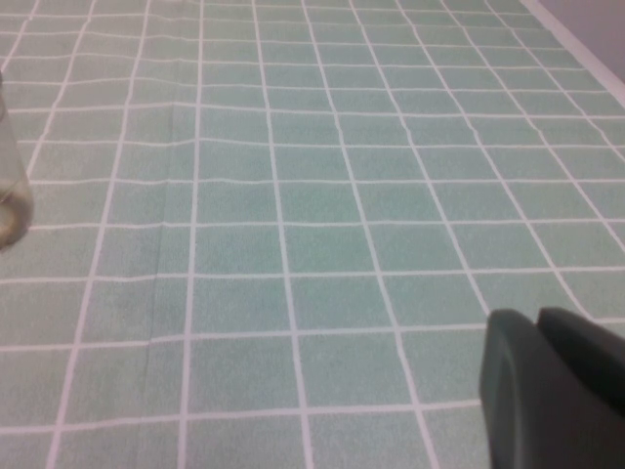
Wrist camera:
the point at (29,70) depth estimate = 44.9 cm.
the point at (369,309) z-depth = 29.9 cm.
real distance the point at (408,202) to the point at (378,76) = 16.5 cm.
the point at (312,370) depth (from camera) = 26.8 cm.
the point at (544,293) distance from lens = 31.6 cm.
